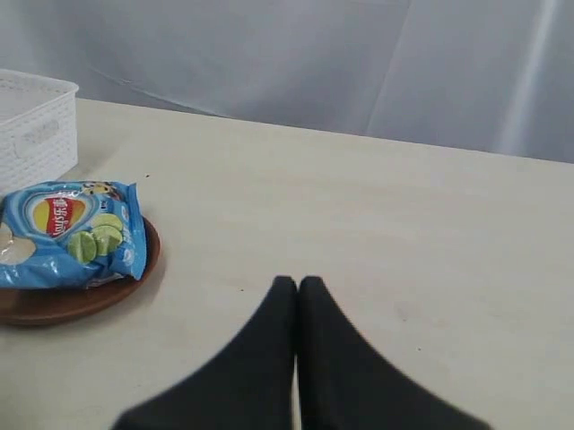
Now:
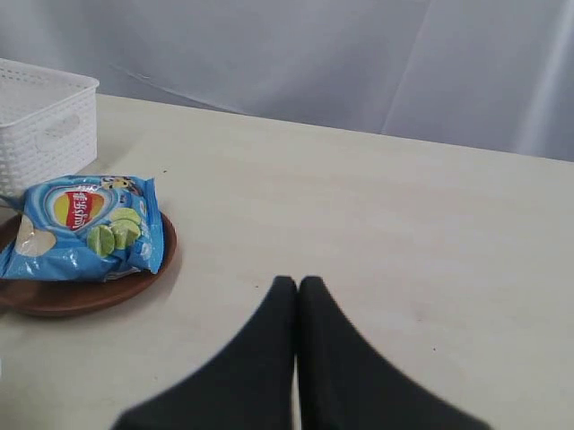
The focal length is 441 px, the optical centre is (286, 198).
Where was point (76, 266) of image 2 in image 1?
[57, 273]
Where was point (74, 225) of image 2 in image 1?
[55, 232]
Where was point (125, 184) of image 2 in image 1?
[106, 190]
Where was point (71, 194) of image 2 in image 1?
[51, 201]
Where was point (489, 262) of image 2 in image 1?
[472, 261]
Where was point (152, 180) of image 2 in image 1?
[134, 185]
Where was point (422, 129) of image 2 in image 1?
[406, 130]
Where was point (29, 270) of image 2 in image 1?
[8, 278]
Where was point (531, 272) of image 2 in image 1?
[513, 270]
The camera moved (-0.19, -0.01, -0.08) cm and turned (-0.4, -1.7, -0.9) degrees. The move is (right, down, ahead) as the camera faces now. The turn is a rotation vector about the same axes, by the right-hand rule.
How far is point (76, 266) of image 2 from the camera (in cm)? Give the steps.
Same point in image 1: (57, 273)
Lens distortion: small
With the camera's turn undone = (57, 273) rotated by (0.4, 1.7, 0.9) degrees = (73, 265)
Shift in x = 73 - 76 = -3 px, too small to triangulate
Estimated depth ≈ 32.8 cm
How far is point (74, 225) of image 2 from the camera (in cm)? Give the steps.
Same point in image 1: (55, 232)
Lens distortion: small
With the camera's turn undone = (55, 232) rotated by (0.4, 1.7, 0.9) degrees = (71, 225)
Shift in x = 71 - 74 = -3 px, too small to triangulate
Estimated depth ≈ 35.1 cm
